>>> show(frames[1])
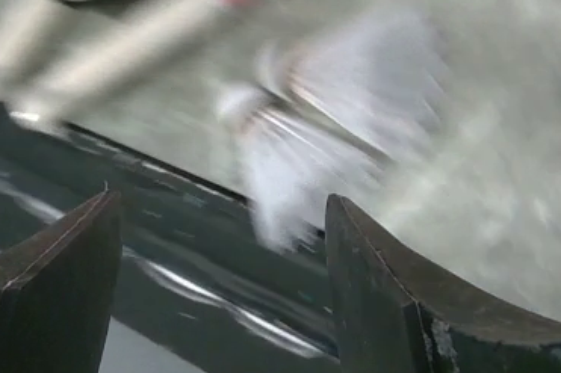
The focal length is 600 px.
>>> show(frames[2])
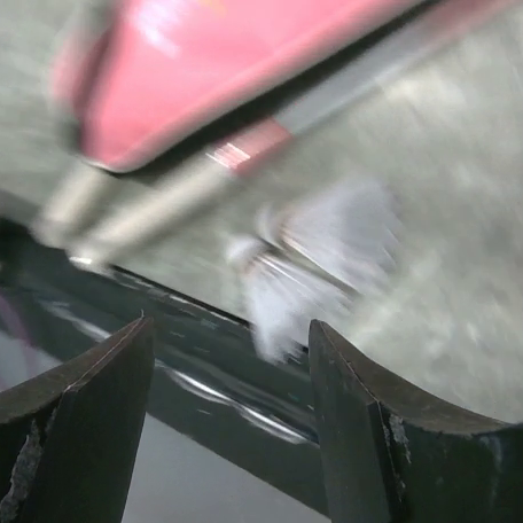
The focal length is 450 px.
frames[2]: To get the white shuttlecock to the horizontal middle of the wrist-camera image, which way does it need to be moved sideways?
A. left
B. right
A

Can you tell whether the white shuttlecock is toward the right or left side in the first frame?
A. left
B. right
B

